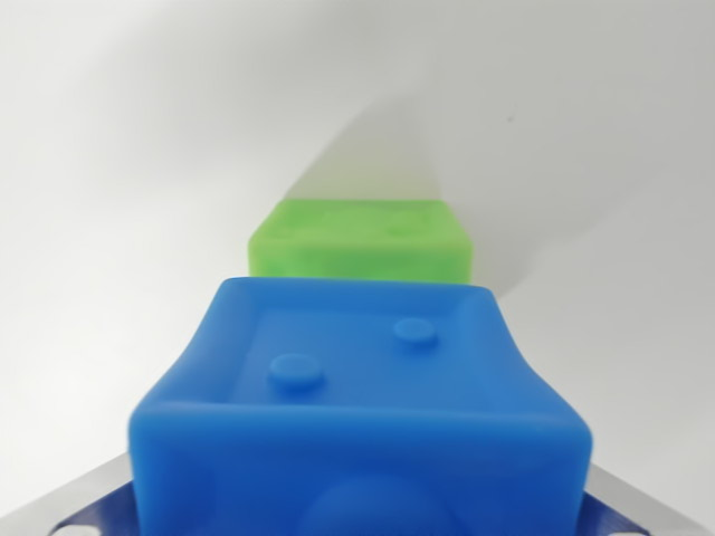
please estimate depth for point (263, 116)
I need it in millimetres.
That's 174 millimetres.
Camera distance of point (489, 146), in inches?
7.0 inches.
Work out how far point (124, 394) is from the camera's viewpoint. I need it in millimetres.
About 202 millimetres from the camera.
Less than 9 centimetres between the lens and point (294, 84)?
no
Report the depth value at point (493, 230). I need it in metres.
Around 0.185 metres.
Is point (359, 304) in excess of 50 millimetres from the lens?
yes
